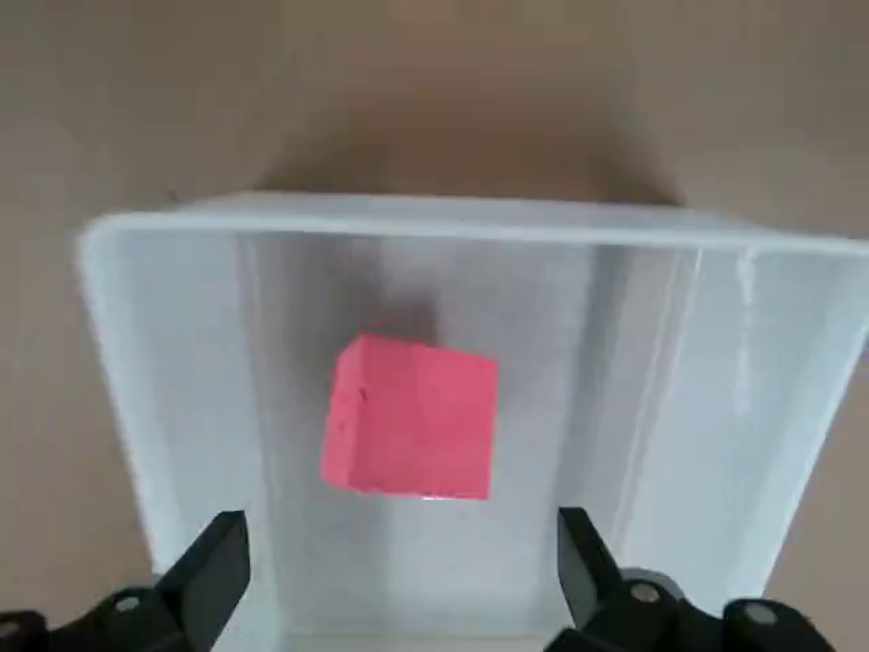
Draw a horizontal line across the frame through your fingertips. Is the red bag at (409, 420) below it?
No.

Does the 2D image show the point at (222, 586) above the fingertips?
No.

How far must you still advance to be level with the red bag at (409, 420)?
That'd be 6.8 centimetres.

